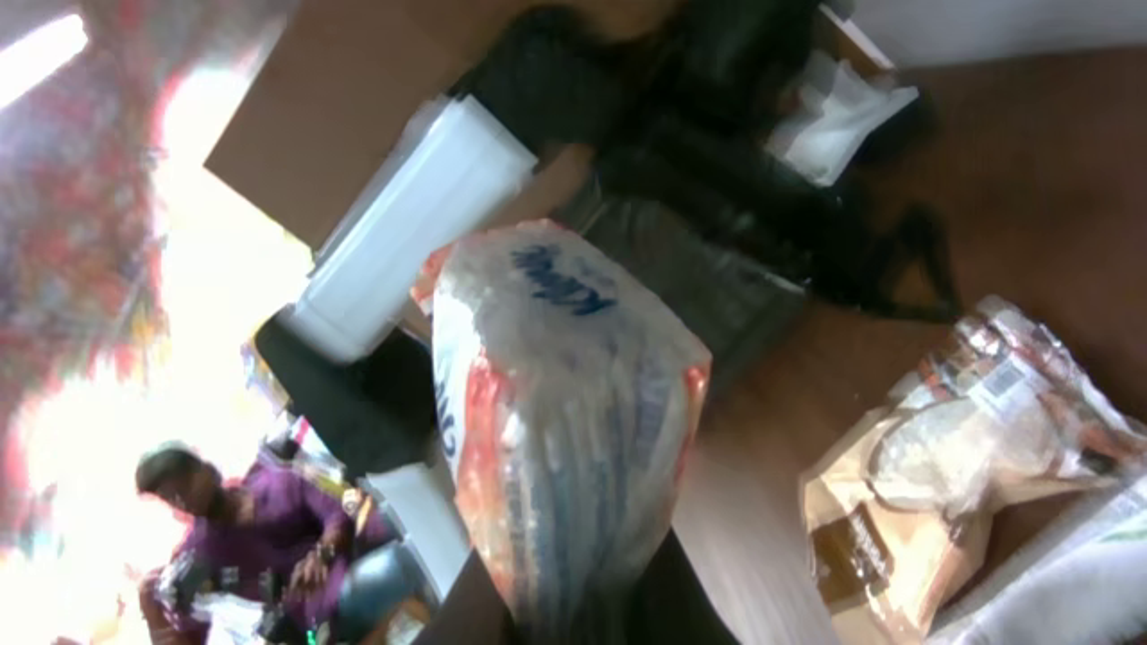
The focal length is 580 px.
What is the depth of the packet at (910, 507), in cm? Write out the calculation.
Physical size ≈ 22.8 cm
Edge pixels: (818, 586), (1078, 366)
Apparent size = √((1078 − 818)² + (586 − 366)²) = 341 px
Distance = focal length × physical size / apparent size = 580 × 22.8 / 341 = 38.8 cm
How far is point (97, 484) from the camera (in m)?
2.879
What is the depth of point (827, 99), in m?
0.342
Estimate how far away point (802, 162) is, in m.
0.342
